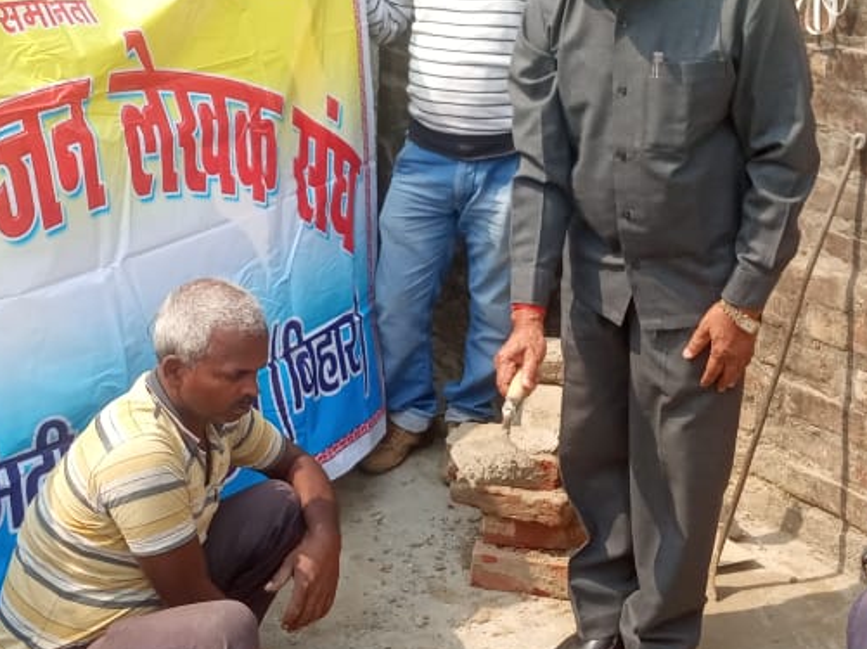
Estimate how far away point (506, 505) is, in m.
4.027
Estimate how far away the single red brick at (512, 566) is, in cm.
409.8
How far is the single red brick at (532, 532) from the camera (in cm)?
408.6
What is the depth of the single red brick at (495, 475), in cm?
403.1
